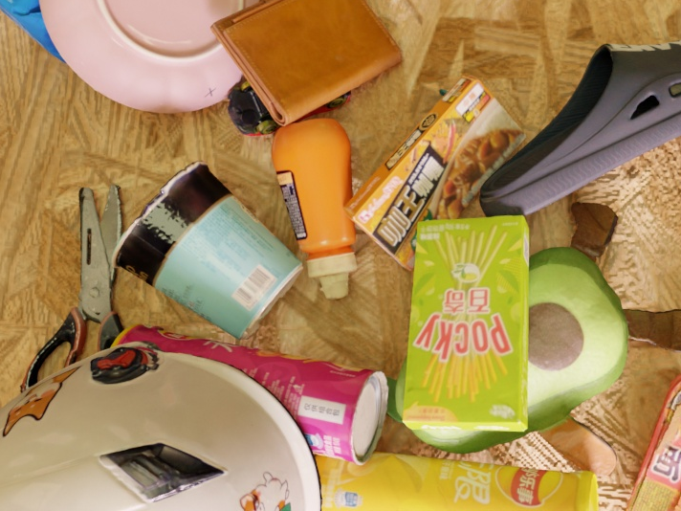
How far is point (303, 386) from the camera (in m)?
0.640
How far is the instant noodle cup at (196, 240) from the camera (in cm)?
70.8
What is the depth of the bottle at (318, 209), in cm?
73.0
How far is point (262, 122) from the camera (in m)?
0.746
